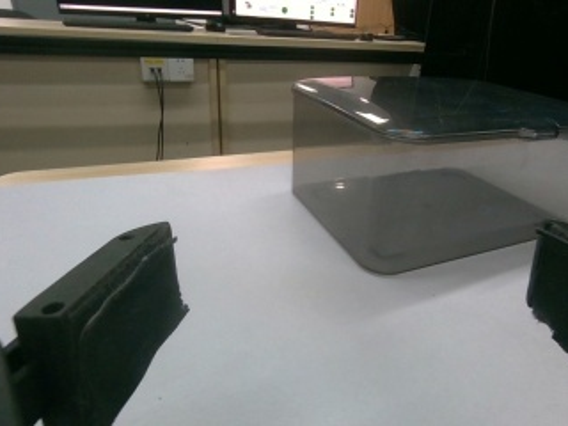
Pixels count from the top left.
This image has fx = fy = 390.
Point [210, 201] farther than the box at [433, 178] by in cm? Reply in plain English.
The additional distance from the camera to point [210, 201], beyond the box at [433, 178], is 12.0 cm.

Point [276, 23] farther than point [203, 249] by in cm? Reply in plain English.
The additional distance from the camera to point [276, 23], beyond point [203, 249], is 144.2 cm.

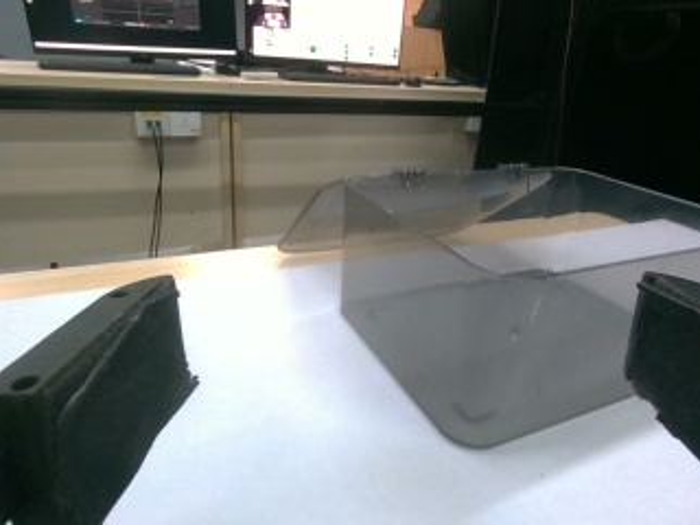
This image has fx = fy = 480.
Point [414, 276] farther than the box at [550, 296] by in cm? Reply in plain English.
The additional distance from the camera to point [414, 276], beyond the box at [550, 296], is 3.8 cm.

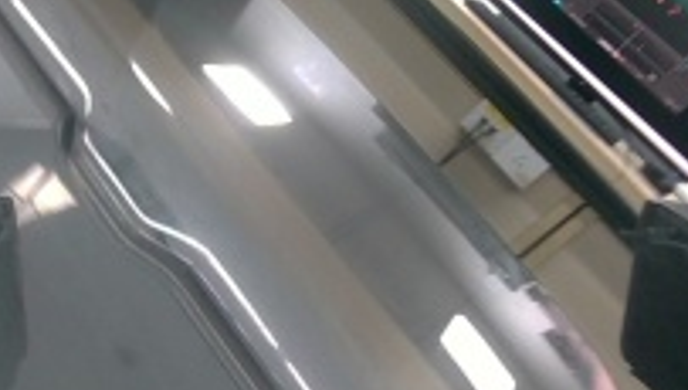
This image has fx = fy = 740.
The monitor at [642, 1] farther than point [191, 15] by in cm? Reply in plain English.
The additional distance from the camera to the monitor at [642, 1], beyond point [191, 15], is 142.7 cm.

